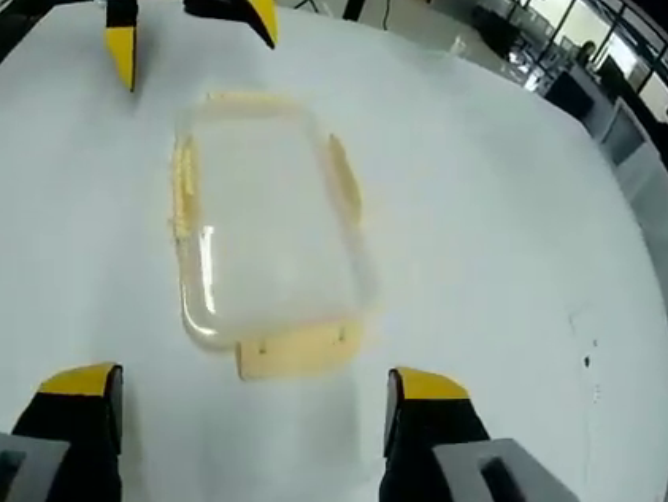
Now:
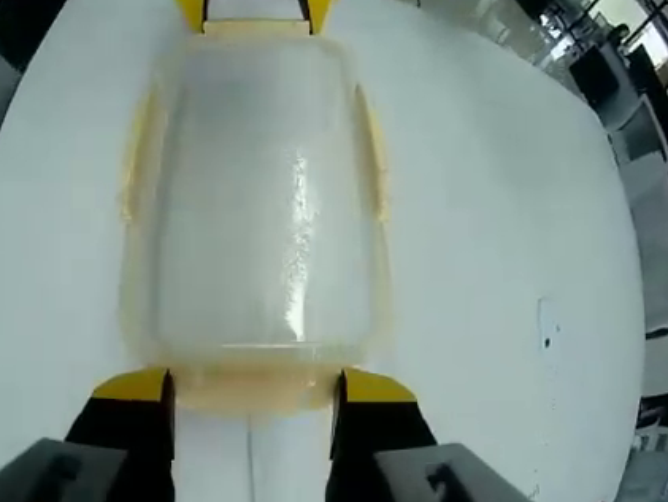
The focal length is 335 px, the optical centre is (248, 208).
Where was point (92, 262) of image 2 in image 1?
[3, 308]
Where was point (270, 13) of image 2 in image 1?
[226, 38]
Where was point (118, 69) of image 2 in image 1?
[59, 98]
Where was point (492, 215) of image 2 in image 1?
[503, 232]
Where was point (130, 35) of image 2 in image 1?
[78, 67]
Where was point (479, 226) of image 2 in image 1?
[491, 246]
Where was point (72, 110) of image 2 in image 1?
[6, 139]
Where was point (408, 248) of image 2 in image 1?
[411, 280]
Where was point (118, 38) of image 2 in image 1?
[64, 70]
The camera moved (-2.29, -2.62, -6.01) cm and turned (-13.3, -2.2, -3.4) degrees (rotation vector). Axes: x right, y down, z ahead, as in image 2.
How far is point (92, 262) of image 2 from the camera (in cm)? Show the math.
In image 1: (3, 308)
Lens distortion: too large to triangulate
Depth ≈ 21.9 cm
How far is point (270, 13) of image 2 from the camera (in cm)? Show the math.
In image 1: (226, 38)
Lens distortion: too large to triangulate
Depth ≈ 33.7 cm
